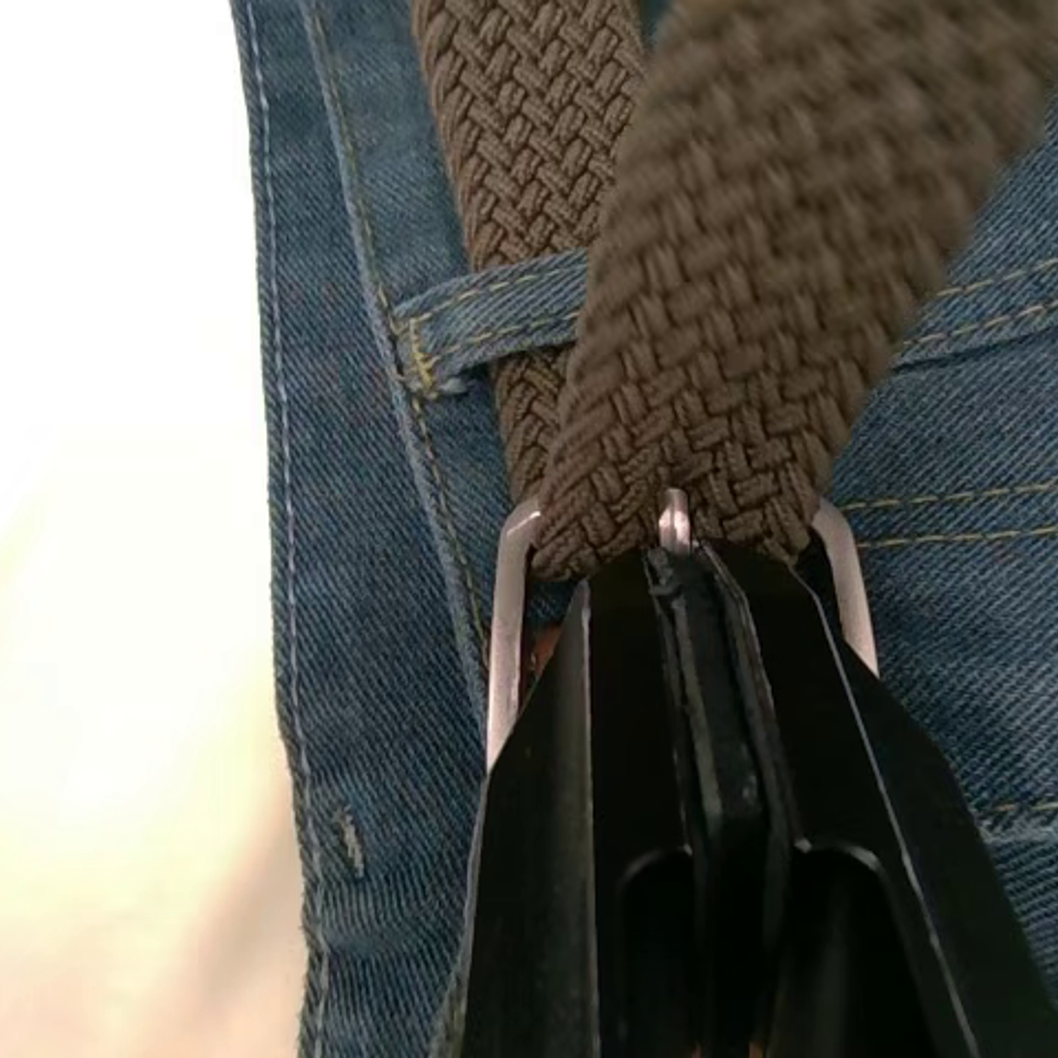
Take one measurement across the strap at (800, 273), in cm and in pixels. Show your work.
Real size ≈ 2.8 cm
Edges: (617, 170), (901, 330)
Size in the image = √((901 - 617)² + (330 - 170)²) = 326 px
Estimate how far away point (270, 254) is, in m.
0.12
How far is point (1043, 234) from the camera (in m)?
0.10
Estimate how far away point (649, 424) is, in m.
0.08
